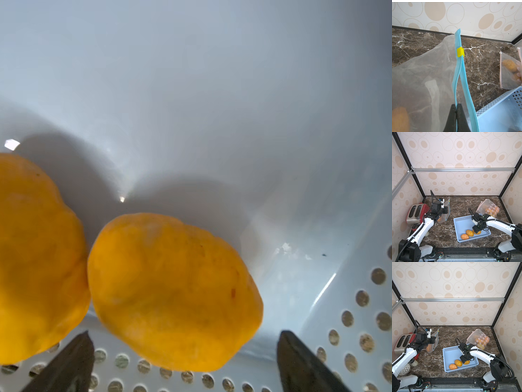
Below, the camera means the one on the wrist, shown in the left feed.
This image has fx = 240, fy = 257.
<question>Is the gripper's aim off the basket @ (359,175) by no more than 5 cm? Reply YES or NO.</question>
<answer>NO</answer>
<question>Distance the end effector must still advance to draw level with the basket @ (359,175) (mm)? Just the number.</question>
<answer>60</answer>
